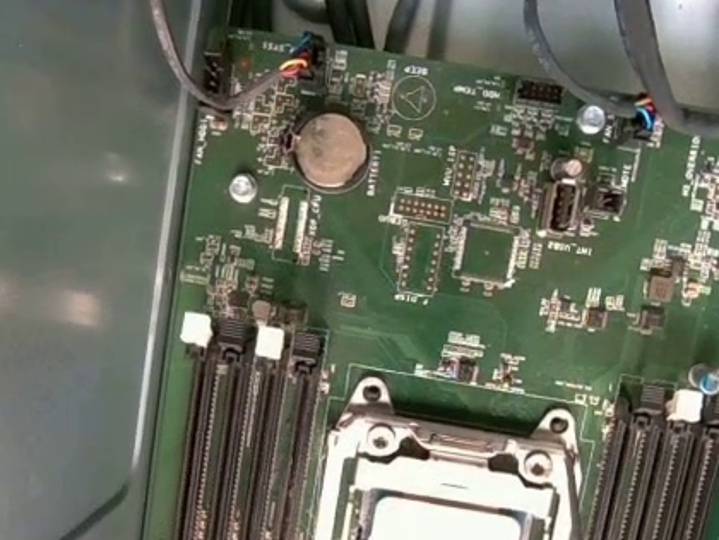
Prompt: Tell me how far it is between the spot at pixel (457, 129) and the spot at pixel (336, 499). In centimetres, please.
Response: 11.4

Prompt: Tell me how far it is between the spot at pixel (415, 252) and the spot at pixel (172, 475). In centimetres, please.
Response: 10.0

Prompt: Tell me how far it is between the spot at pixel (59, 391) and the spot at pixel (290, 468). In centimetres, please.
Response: 7.3

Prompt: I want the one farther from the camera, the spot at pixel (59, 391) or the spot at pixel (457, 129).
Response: spot at pixel (457, 129)

